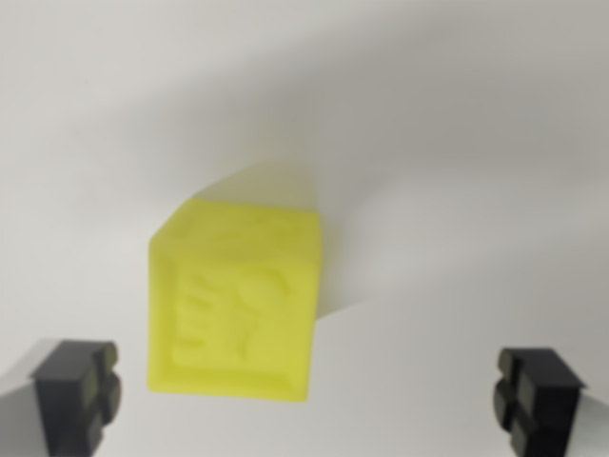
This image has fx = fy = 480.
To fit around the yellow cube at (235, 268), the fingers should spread 55 millimetres.
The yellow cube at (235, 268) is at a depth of 156 millimetres.
